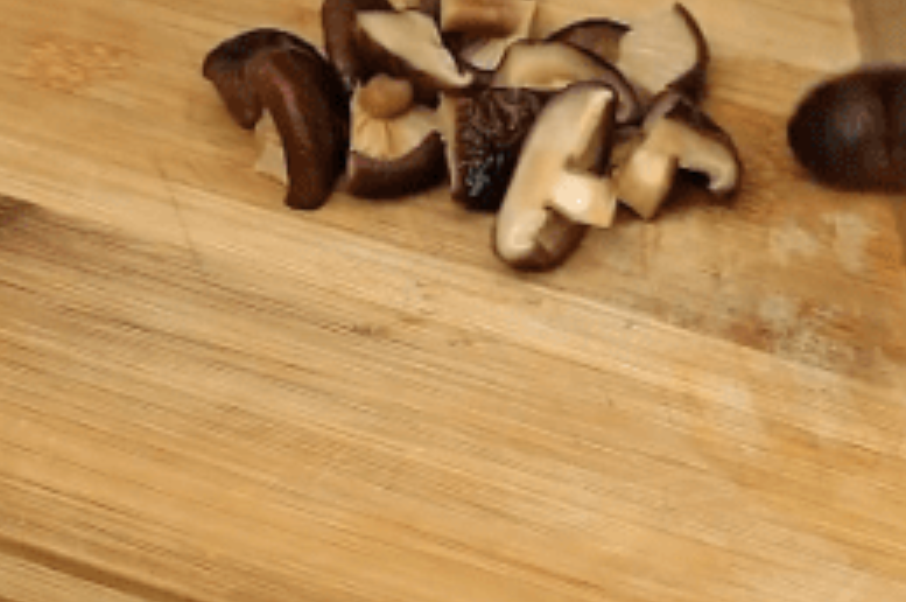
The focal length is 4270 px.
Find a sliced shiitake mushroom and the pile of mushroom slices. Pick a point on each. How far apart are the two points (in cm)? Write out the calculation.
Sliced shiitake mushroom: at (557, 180), depth ~ 89.4 cm
Pile of mushroom slices: at (484, 103), depth ~ 91.2 cm
Difference across the image ~ 2.4 cm
Depth difference = 91.2 - 89.4 = 1.8 cm
Straight-line distance = sqrt(difference across the image**2 + depth difference**2) = sqrt(2.4**2 + 1.8**2) = 3.0 cm
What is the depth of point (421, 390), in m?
0.862
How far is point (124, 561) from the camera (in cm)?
82.1
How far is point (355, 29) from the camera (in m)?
0.941
